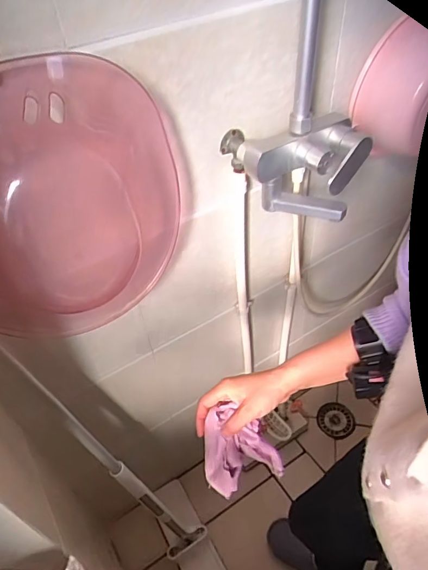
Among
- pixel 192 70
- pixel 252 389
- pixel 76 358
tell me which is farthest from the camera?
pixel 76 358

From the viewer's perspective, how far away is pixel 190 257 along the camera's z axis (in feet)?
2.76

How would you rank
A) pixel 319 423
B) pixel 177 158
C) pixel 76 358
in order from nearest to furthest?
pixel 177 158
pixel 76 358
pixel 319 423

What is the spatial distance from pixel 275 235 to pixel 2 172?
23.01 inches

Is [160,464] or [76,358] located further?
[160,464]

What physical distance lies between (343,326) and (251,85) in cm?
94.7

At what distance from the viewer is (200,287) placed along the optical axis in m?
0.92

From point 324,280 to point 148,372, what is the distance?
582 millimetres

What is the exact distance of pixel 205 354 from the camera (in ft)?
3.68

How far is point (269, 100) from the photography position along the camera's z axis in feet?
2.39

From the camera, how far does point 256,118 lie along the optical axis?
73.4cm

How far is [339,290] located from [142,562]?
102.1 cm

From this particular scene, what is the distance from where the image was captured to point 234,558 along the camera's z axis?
4.222 ft

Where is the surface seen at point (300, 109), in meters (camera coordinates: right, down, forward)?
(0.131, -0.267, 0.655)

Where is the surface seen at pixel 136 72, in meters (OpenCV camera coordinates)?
(-0.101, -0.277, 0.559)

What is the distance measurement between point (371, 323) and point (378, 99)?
487mm

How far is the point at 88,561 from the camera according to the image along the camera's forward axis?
1.19 m

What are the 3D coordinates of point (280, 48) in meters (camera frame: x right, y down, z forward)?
(0.106, -0.378, 0.687)

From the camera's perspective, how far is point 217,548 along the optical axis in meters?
1.30

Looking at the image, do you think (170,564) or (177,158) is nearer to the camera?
(177,158)

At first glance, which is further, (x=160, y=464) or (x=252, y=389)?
(x=160, y=464)

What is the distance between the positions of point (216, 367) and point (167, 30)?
860 millimetres

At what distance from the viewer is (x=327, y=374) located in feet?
1.80
